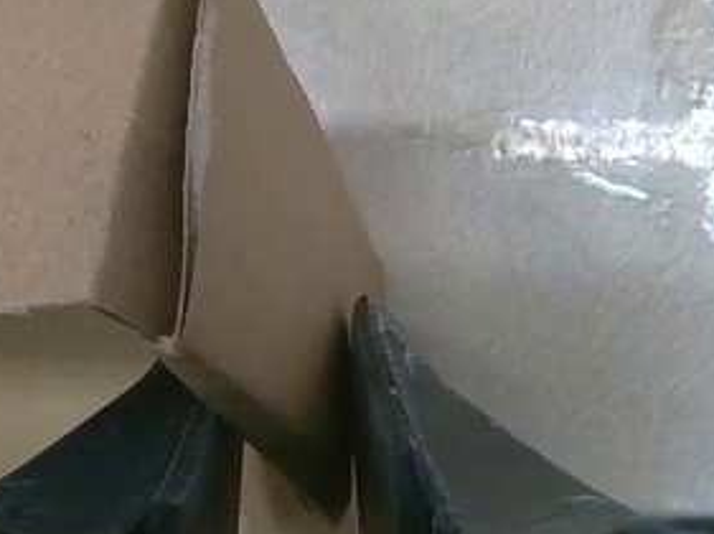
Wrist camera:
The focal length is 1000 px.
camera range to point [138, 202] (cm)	9.3
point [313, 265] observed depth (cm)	13.7
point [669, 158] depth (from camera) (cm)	17.5
